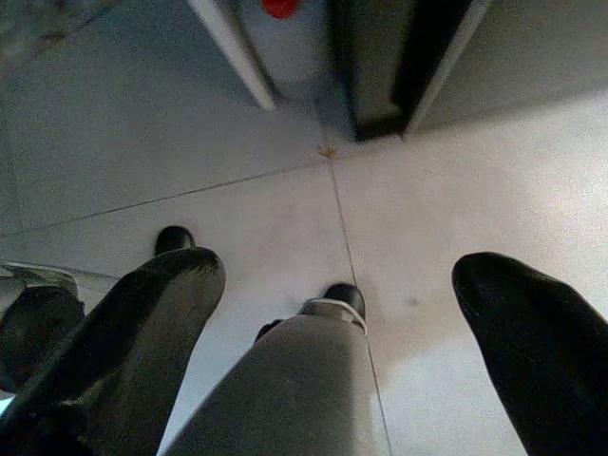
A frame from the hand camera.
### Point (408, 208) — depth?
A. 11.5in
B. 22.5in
B. 22.5in

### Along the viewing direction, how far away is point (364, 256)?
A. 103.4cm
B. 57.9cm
B. 57.9cm

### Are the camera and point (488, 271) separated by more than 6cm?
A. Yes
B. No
A. Yes

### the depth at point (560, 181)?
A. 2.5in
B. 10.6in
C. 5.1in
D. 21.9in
D. 21.9in

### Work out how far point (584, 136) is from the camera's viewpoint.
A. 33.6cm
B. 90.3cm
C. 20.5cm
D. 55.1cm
D. 55.1cm

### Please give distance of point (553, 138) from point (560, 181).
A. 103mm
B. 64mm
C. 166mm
B. 64mm

